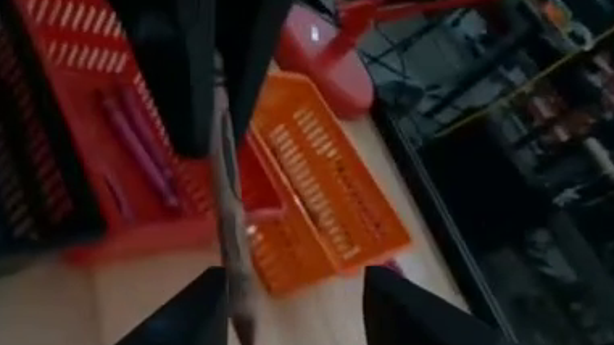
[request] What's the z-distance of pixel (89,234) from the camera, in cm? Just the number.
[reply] 18.2
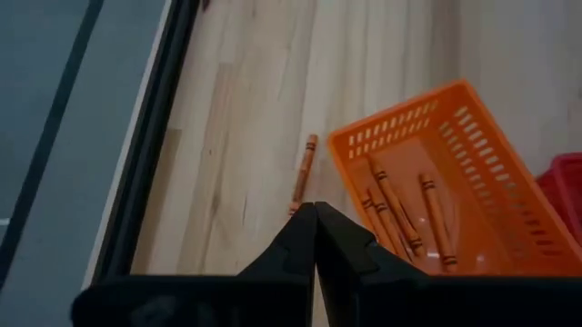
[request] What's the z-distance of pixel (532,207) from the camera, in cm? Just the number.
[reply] 19.9
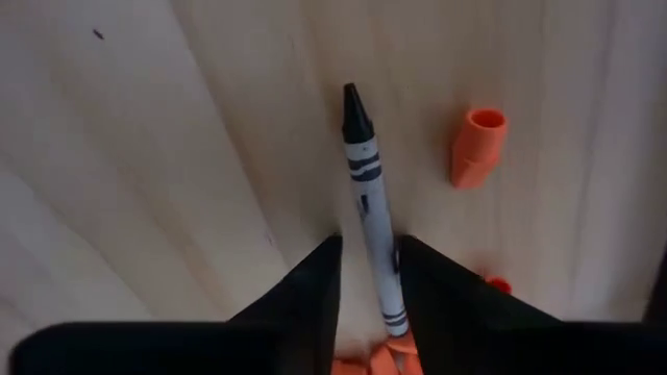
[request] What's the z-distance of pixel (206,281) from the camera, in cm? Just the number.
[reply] 10.5
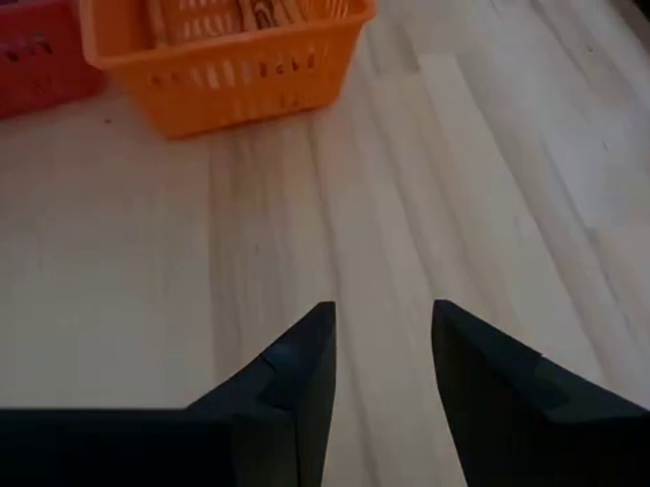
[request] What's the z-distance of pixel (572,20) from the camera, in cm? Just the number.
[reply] 26.6
